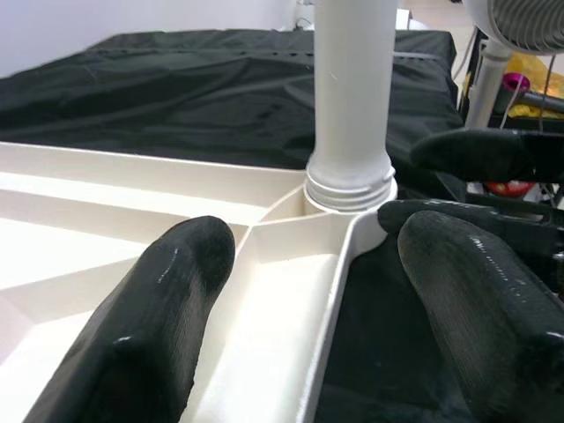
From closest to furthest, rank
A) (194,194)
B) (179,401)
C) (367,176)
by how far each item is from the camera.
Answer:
1. (179,401)
2. (367,176)
3. (194,194)

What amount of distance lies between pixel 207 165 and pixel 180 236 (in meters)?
0.16

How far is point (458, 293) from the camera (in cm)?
7.3

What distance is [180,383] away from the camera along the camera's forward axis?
64mm

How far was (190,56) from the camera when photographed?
427mm

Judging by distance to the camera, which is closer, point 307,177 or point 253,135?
point 307,177

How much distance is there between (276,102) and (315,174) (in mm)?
145

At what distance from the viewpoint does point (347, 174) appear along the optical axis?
0.642 feet

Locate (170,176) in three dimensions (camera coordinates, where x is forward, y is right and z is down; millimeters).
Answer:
(243, -77, -24)

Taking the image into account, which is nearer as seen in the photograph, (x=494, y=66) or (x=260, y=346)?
(x=260, y=346)

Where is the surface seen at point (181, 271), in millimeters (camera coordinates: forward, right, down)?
(68, -20, 11)

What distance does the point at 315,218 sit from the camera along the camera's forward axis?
0.620 ft

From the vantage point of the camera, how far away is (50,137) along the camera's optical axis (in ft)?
1.00

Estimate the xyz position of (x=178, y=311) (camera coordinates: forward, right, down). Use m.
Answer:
(0.062, -0.018, 0.017)

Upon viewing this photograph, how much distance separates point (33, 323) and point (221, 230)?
0.461ft

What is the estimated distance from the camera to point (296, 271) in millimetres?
186

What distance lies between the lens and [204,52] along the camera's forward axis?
1.491 ft

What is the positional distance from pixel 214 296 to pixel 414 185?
0.632ft

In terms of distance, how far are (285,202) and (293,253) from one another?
0.03 m

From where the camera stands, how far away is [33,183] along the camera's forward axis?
0.869 ft

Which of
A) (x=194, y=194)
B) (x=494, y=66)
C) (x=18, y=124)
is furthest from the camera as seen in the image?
(x=494, y=66)

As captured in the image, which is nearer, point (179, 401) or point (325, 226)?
point (179, 401)
